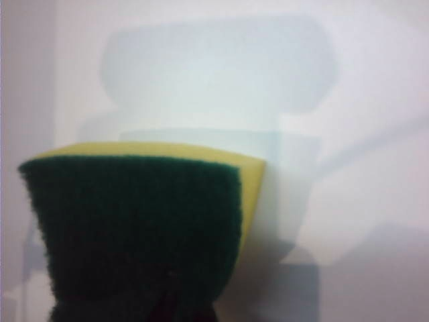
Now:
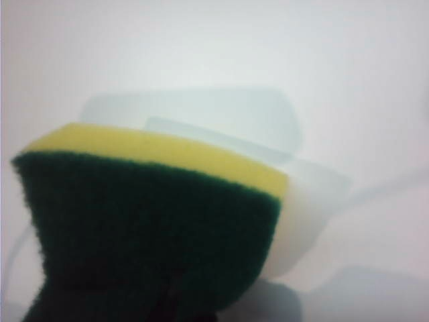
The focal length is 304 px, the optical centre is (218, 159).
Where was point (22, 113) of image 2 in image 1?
out of view
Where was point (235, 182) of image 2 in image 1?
moved
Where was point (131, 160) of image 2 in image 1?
moved
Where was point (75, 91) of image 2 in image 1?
out of view
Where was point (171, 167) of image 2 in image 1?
moved
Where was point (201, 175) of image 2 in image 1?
moved
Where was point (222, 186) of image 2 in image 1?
moved
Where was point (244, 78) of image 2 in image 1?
out of view
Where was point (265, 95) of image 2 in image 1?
out of view
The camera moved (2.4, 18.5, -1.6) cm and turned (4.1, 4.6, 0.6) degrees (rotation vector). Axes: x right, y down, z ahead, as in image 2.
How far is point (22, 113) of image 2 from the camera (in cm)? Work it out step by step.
In image 1: out of view, so can't triangulate
Depth by eye: about 13.6 cm
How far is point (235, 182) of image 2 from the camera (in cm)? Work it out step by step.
In image 1: it moved, so can't triangulate
Depth by eye: about 8.4 cm
